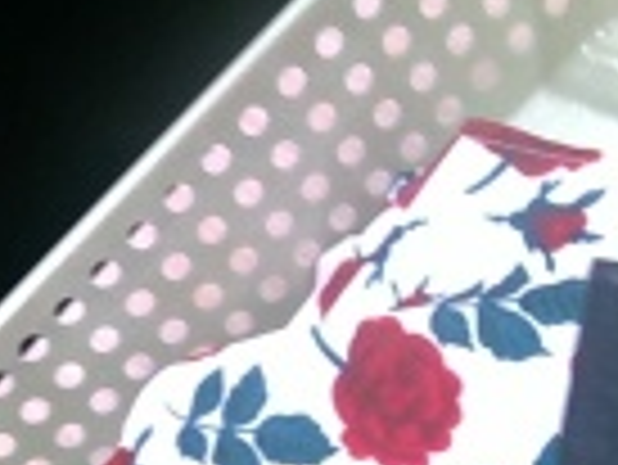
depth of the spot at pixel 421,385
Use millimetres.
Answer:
From the viewpoint of this photo, the spot at pixel 421,385 is 250 millimeters away.
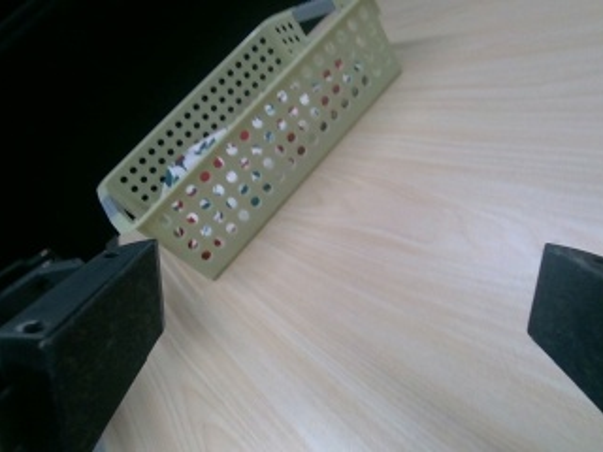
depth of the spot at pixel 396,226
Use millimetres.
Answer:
From the viewpoint of this photo, the spot at pixel 396,226 is 263 millimeters away.
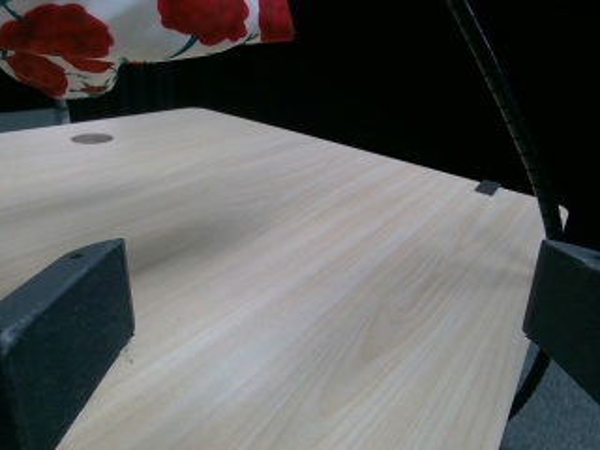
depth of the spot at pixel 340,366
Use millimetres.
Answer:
From the viewpoint of this photo, the spot at pixel 340,366 is 209 millimeters away.
